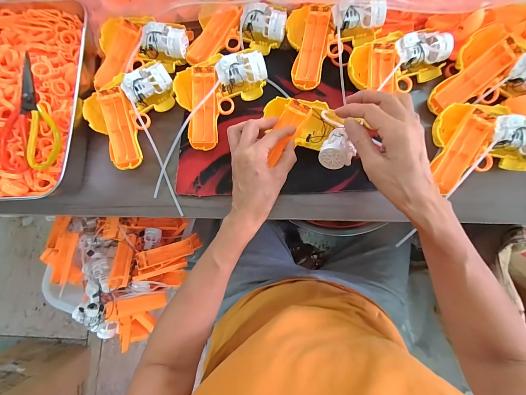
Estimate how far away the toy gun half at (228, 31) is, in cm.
36.4
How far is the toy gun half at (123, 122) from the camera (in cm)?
35.2
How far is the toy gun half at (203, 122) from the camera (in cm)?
35.0
